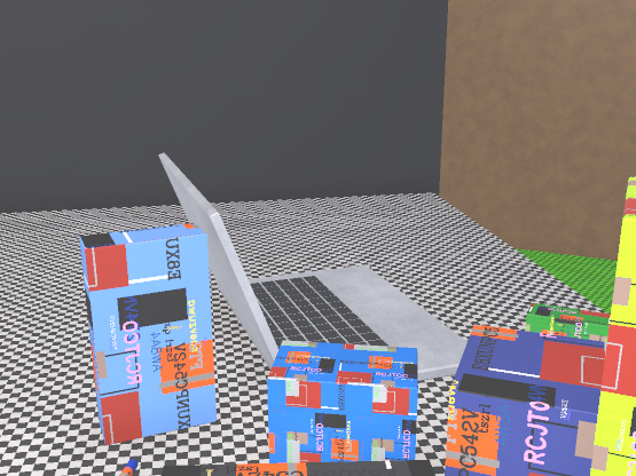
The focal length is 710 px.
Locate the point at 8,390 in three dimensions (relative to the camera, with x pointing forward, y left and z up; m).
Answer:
(0.667, 0.298, -0.147)

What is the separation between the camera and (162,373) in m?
0.58

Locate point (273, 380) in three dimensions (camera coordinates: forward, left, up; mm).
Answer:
(524, 33, -105)

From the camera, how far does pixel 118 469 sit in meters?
0.55

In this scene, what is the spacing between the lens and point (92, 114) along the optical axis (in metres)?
1.29

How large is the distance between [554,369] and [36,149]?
107.3 cm

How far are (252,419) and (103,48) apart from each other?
0.88 metres

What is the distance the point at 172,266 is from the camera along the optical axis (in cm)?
56.3

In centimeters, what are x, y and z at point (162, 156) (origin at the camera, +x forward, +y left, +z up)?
(83.4, 18.5, 9.7)

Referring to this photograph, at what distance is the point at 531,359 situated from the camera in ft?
1.73

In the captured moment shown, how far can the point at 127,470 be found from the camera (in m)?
0.54

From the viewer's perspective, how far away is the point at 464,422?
48.7 centimetres

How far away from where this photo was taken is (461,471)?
1.633ft

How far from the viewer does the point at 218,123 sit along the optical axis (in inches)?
52.64
